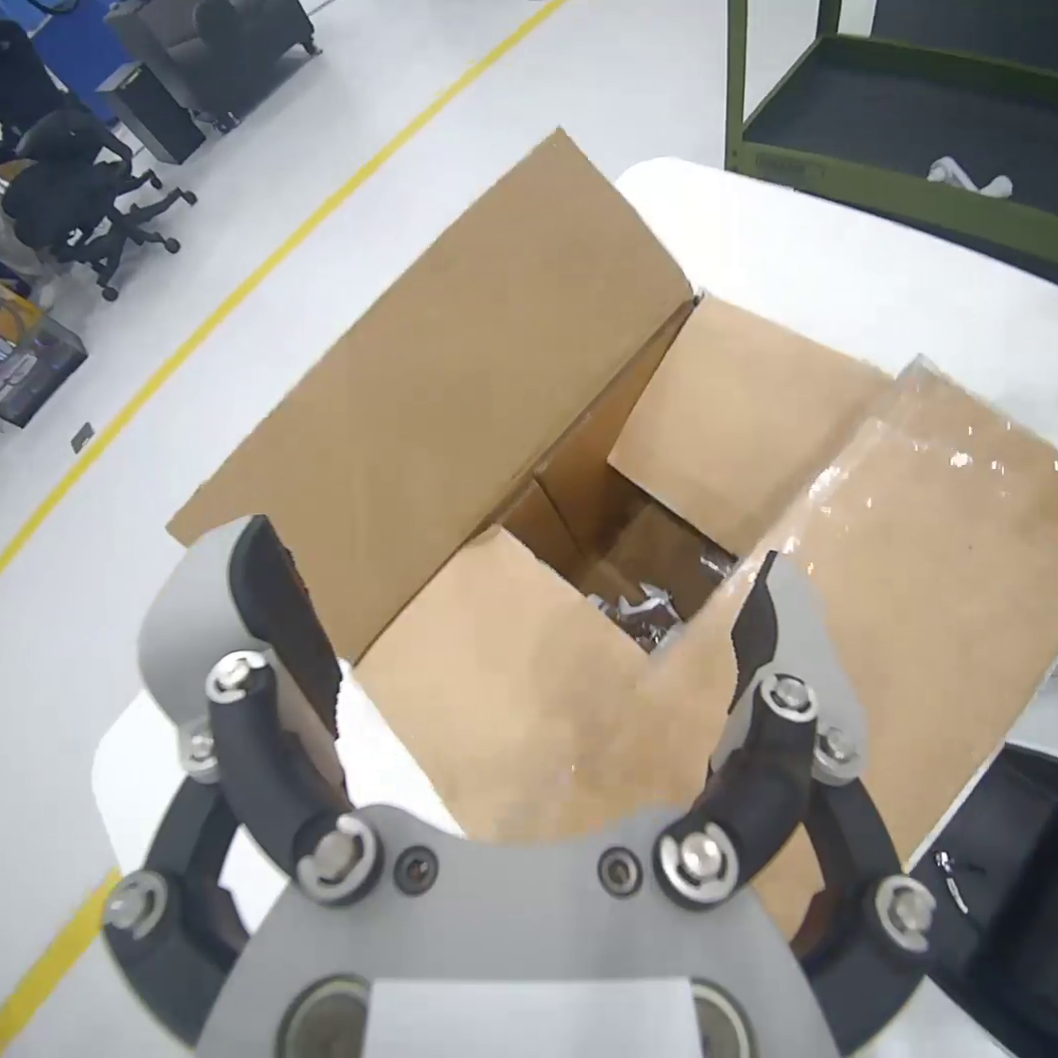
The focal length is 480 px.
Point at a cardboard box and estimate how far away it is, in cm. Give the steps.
Pixel: (537, 428)
Endpoints: (448, 807), (810, 341)
Apparent size = √((810 − 448)² + (807 − 341)²) = 590 px
True size ≈ 31.1 cm
Distance = focal length × true size / apparent size = 480 × 31.1 / 590 = 25.3 cm
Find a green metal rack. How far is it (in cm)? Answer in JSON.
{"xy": [858, 119], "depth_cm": 72.3}
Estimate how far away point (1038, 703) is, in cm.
52.3
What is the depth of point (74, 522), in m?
1.661
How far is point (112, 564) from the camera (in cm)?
152.2
